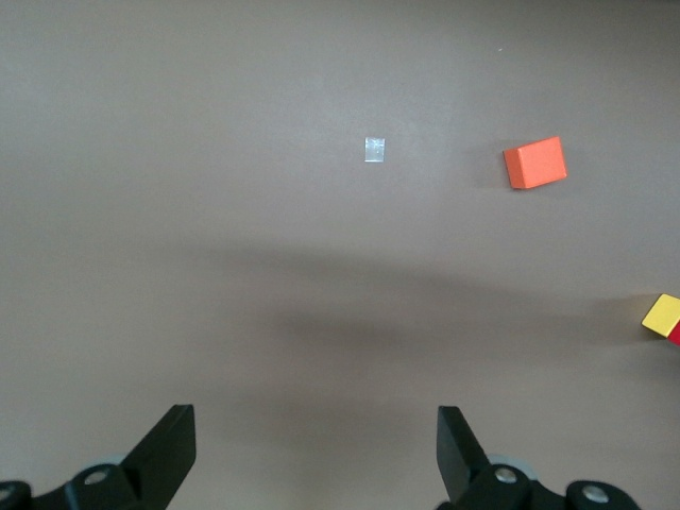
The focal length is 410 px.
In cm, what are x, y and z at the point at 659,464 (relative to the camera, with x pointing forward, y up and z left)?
(59.7, -29.9, -46.0)

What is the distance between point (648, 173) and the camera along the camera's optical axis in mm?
523

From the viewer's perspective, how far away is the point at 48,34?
51.8 centimetres

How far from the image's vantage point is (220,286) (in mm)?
570

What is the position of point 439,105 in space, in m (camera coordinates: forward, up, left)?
(0.518, 0.194, -0.121)

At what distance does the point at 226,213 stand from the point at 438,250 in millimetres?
287

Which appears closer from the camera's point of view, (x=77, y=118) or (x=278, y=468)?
(x=77, y=118)

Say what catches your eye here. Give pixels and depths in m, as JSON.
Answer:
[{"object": "yellow block", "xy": [662, 312], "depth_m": 0.539}, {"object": "orange cube", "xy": [534, 163], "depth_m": 0.479}]

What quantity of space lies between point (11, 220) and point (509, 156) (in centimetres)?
67.0

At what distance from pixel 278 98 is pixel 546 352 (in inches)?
19.61

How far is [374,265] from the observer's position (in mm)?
557

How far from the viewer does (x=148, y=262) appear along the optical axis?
568 millimetres

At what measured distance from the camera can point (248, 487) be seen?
62.6 centimetres

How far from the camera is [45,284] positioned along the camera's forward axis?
57.8 centimetres

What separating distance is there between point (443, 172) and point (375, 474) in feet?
1.48

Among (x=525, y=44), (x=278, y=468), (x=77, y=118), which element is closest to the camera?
(x=525, y=44)

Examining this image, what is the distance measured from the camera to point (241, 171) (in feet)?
1.77

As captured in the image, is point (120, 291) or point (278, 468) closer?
point (120, 291)
